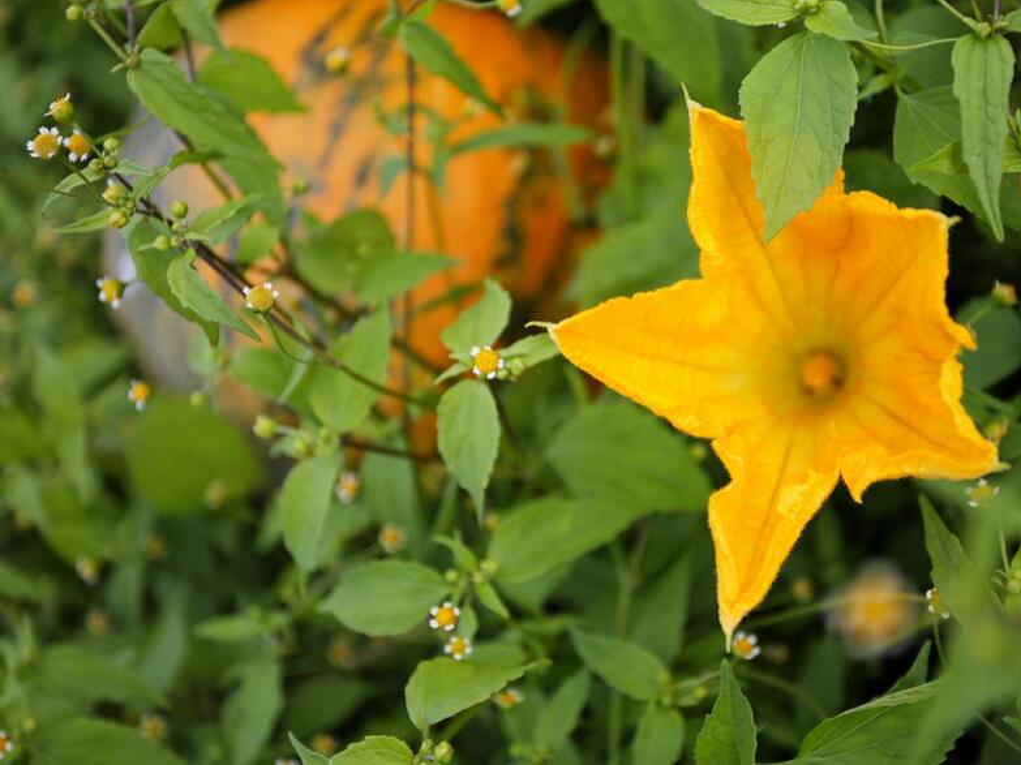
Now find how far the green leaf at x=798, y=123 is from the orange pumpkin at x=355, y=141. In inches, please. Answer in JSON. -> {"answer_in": 10.7}
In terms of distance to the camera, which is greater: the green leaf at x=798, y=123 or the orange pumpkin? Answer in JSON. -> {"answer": "orange pumpkin"}
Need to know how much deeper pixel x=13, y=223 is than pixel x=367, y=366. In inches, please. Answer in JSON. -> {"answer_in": 9.2}
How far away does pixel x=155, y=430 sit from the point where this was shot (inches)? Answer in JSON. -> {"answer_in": 24.7}
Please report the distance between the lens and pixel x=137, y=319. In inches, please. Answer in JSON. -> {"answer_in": 27.0}
